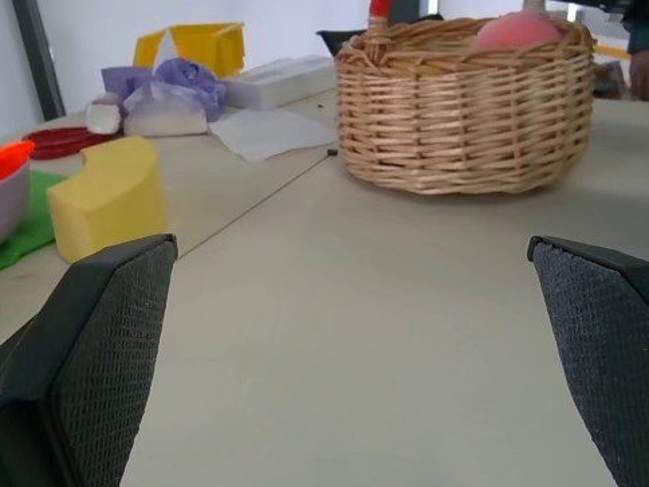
closer to viewer the spot at pixel (534, 185) vs the spot at pixel (140, 341): The spot at pixel (140, 341).
range to the spot at pixel (554, 220): 35.2cm.
dist the spot at pixel (504, 63) to the spot at pixel (554, 220): 10.7cm.
camera-to-spot at pixel (578, 247) distance: 9.2cm.
depth of the spot at pixel (632, 14): 35.8cm.
camera depth of the spot at pixel (504, 63): 33.9cm.
